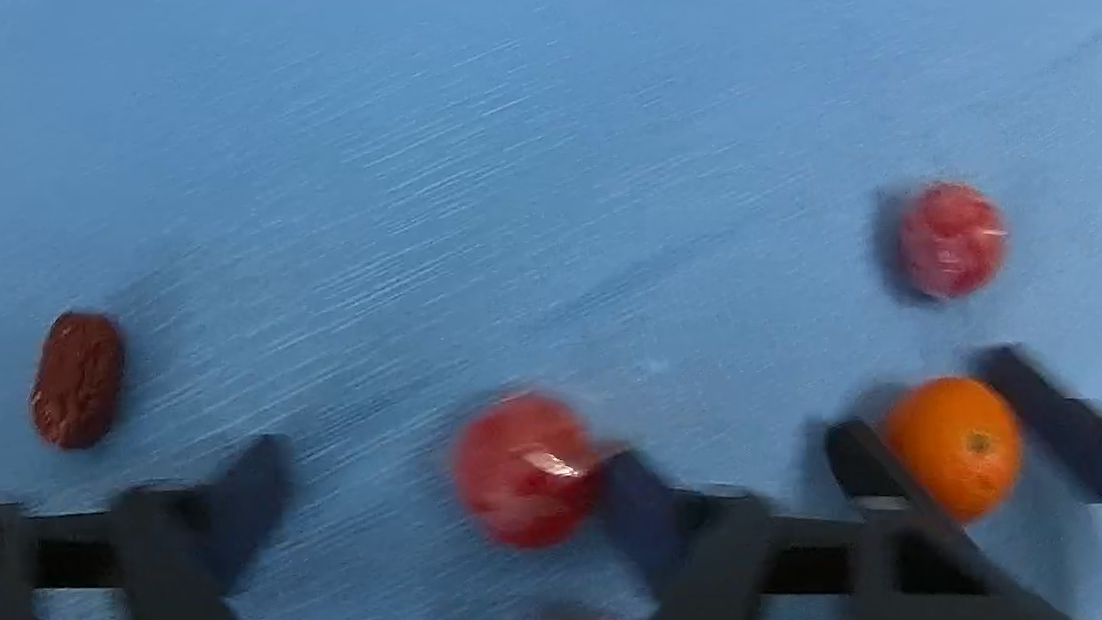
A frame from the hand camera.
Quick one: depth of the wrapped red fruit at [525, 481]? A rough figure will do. 137 millimetres
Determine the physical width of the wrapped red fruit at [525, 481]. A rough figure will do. 28 millimetres
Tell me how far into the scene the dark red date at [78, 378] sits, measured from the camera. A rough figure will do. 151 millimetres
